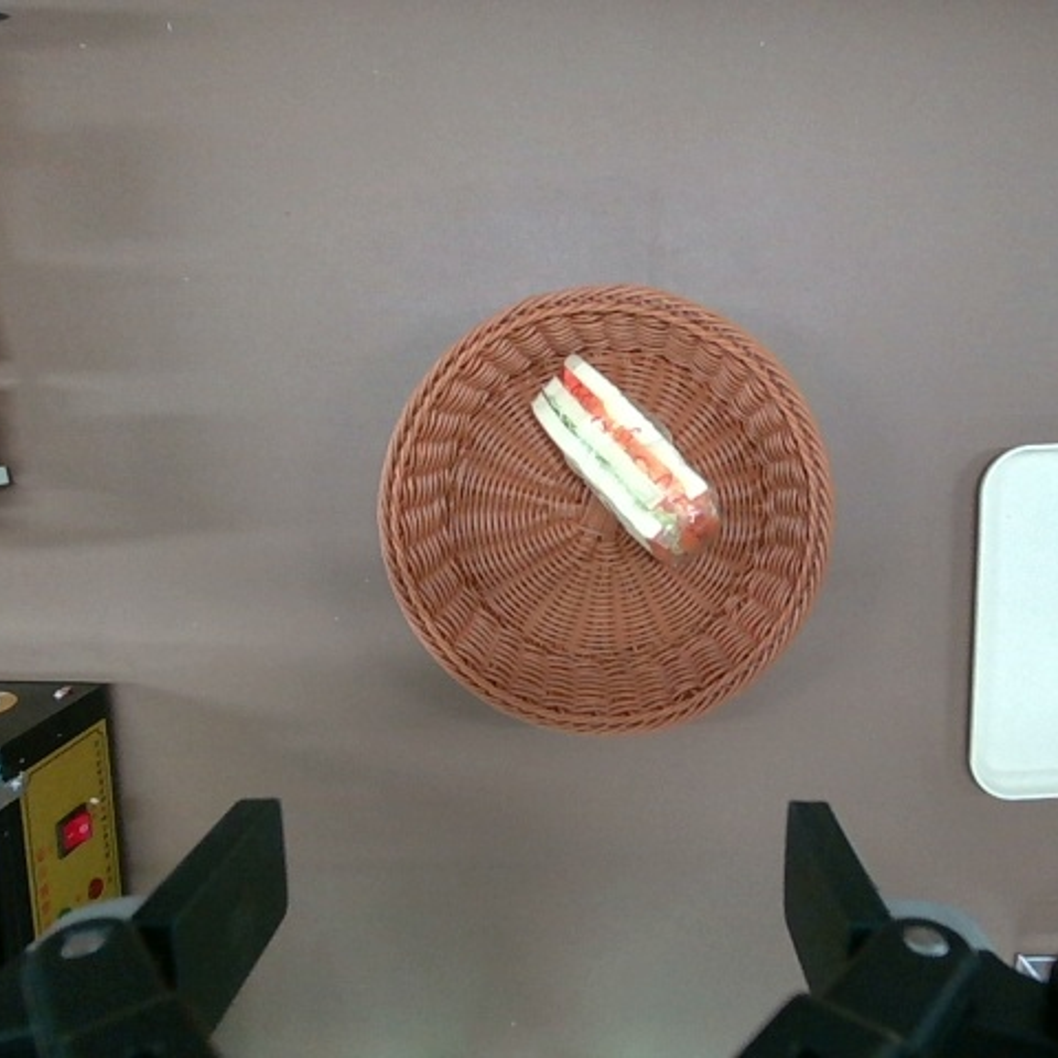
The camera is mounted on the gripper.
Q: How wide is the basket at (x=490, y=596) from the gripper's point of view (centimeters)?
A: ~29.2 cm
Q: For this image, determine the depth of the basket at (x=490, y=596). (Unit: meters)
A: ~0.602 m
